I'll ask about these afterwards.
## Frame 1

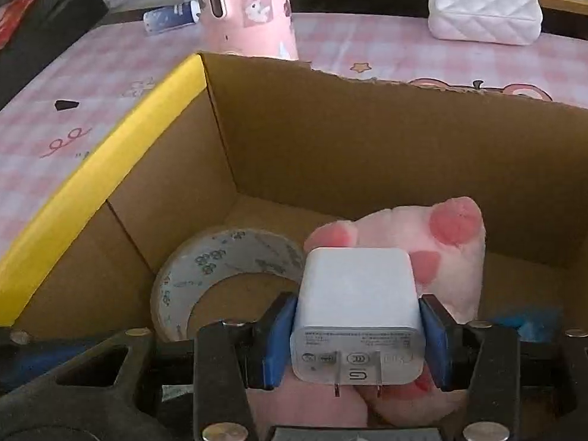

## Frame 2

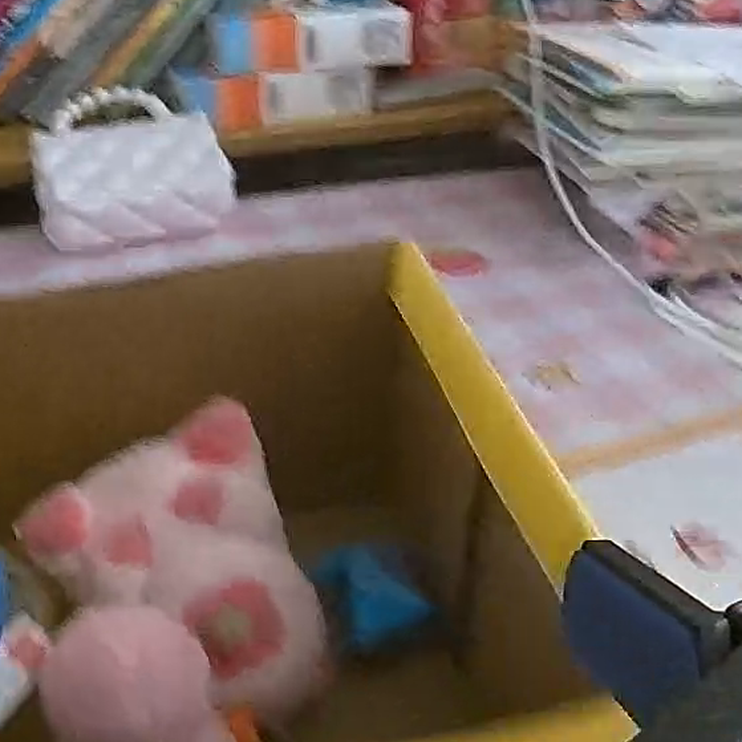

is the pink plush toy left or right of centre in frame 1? right
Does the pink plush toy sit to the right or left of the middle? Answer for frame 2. left
